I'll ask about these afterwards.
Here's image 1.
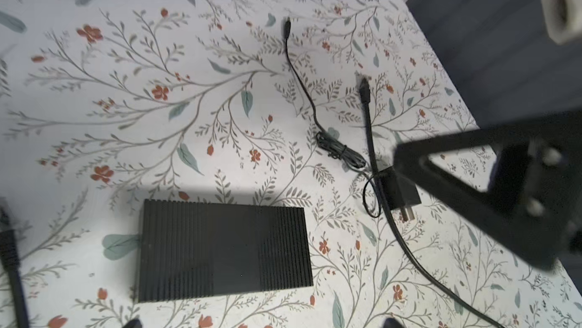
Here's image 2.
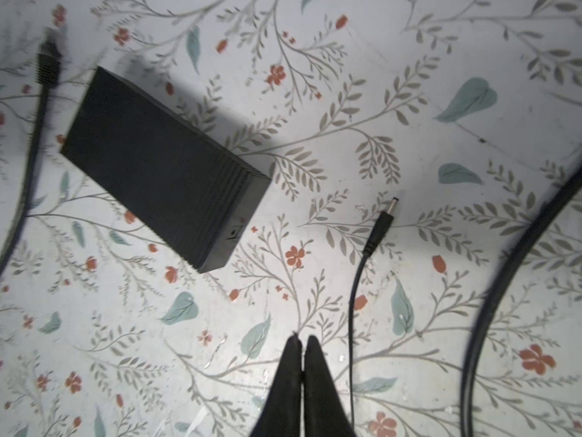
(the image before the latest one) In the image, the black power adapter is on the right.
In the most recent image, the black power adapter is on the left.
